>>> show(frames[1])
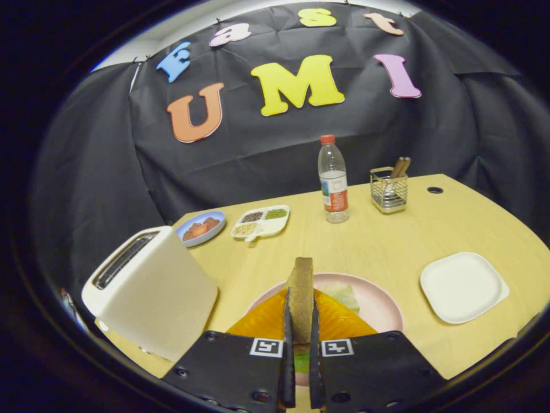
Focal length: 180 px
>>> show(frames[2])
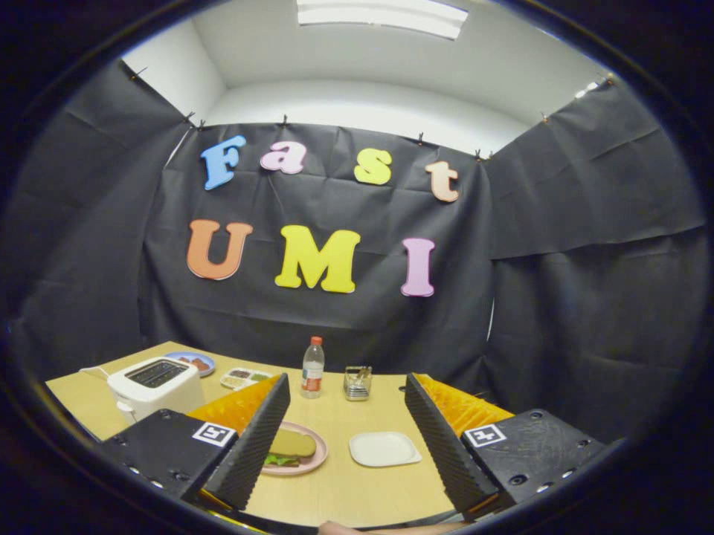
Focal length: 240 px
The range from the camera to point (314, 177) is 1078 millimetres.
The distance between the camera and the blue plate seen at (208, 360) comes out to 669 millimetres.
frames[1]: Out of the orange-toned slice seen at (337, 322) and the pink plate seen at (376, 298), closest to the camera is the orange-toned slice.
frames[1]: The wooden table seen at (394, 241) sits 302 millimetres from the camera.
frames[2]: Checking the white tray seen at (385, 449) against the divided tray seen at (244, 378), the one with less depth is the white tray.
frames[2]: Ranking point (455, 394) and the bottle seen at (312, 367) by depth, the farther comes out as the bottle seen at (312, 367).
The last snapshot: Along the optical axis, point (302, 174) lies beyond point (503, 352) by 189 millimetres.
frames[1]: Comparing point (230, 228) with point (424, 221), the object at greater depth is point (230, 228).
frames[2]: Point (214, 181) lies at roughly 991 millimetres from the camera.
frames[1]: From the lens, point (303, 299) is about 114 millimetres away.
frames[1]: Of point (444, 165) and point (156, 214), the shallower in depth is point (444, 165).
